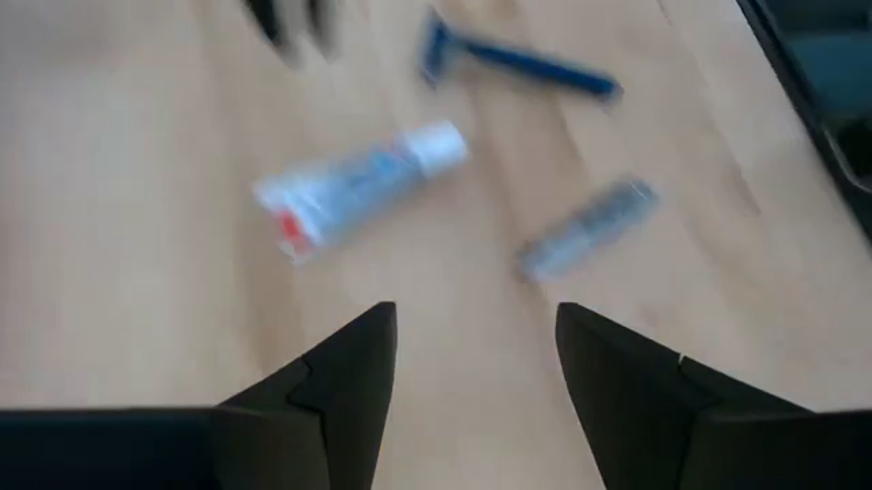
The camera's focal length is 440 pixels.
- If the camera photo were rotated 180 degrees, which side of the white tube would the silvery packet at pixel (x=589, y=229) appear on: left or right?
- Left.
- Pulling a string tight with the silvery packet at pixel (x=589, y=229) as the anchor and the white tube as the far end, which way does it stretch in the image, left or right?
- Left.
